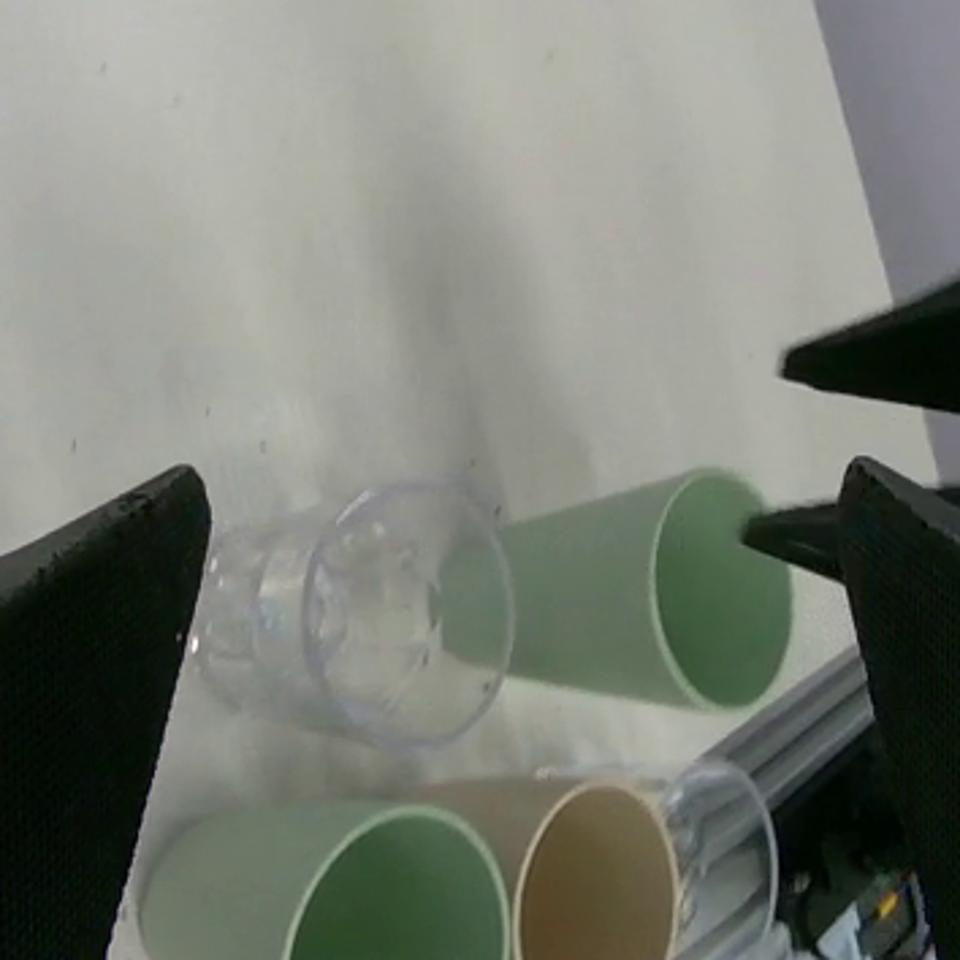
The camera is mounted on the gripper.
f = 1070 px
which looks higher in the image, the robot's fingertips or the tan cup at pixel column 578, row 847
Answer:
The robot's fingertips are higher in the image.
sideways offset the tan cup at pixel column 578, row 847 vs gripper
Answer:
2.1 centimeters to the right, more or less.
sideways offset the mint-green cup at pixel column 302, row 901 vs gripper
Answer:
5.4 centimeters to the left, more or less.
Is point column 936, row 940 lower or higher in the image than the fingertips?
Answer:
Point column 936, row 940 is lower in the image.
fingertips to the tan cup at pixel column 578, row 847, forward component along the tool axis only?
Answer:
2.4 centimeters or so.
